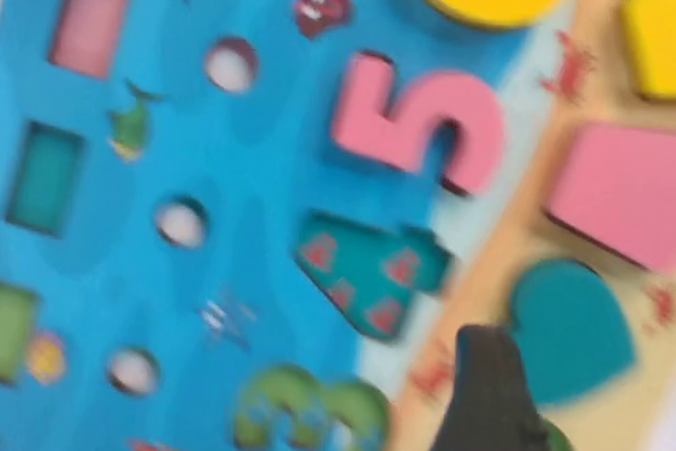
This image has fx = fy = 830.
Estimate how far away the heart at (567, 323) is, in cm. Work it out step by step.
Physical size ≈ 3.2 cm
Opposite edges: (544, 260), (591, 389)
Size in the image = √((591 − 544)² + (389 − 260)²) = 137 px
Depth = focal length × physical size ÷ size in the image = 830 × 3.2 ÷ 137 = 19.4 cm
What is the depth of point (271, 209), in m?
0.191
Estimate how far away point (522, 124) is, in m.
0.189
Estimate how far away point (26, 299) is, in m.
0.195
